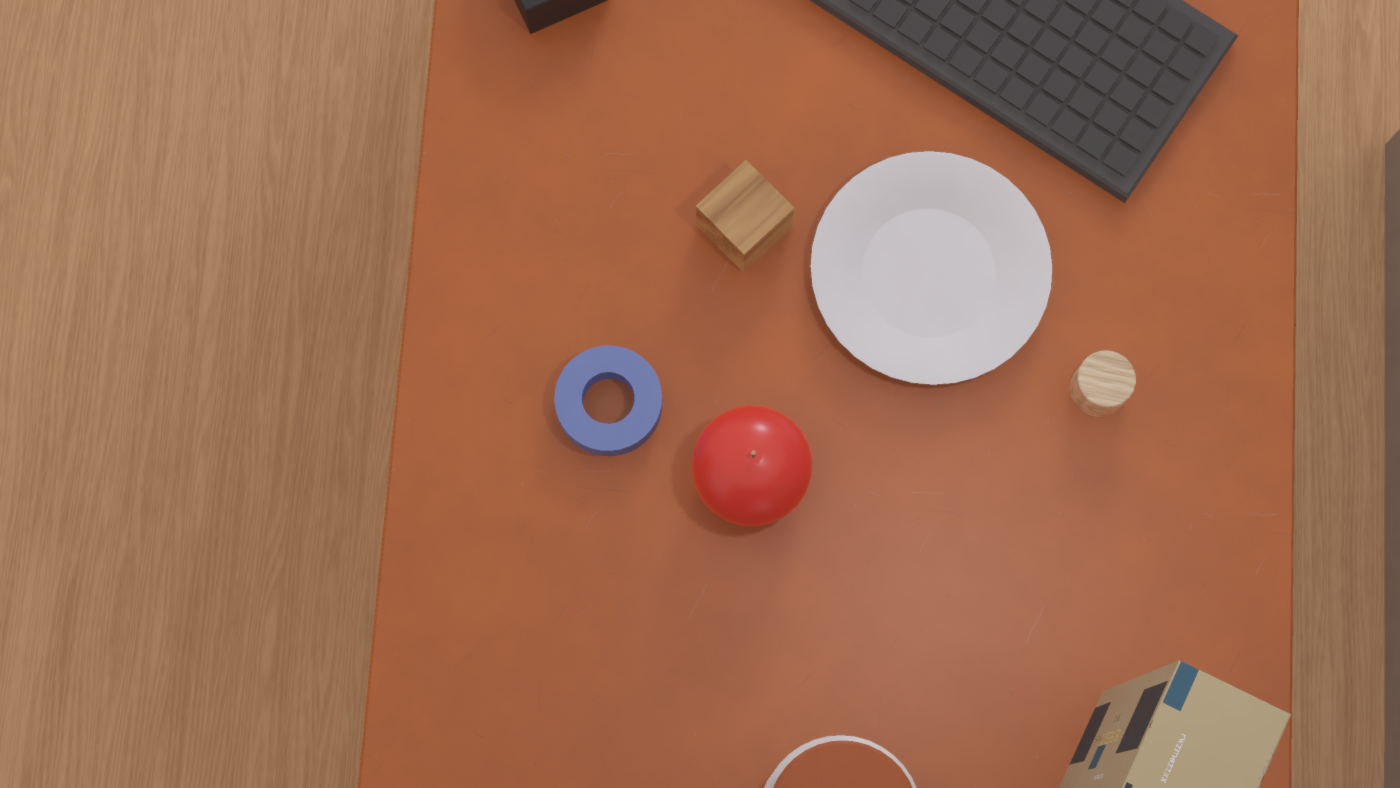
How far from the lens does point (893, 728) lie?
4.190 feet

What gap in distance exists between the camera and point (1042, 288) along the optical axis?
1.315m

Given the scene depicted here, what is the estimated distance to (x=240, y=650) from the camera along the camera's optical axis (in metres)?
1.948

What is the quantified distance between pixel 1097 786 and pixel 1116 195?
1.287ft

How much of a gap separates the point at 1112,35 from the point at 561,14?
1.138ft

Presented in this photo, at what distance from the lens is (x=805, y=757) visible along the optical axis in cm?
116.1

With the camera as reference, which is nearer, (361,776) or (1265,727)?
(1265,727)

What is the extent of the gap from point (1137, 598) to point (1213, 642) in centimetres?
5.2

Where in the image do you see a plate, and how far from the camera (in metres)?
[931, 267], 1.332 metres

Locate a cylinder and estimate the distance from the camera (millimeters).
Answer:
[1102,383], 1289 millimeters

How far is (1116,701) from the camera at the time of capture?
3.964ft

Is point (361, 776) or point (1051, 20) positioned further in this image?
point (1051, 20)

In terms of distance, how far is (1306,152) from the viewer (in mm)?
2041

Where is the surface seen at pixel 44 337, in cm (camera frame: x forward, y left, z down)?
(200.9, 61.2, -5.3)

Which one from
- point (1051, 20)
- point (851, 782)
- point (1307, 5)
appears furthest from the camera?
point (1307, 5)

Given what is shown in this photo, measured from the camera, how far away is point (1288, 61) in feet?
4.471

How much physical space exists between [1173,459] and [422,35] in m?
1.016

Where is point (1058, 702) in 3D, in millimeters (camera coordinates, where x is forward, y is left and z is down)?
(1280, -213, 183)

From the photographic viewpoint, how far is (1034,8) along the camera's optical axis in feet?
4.438
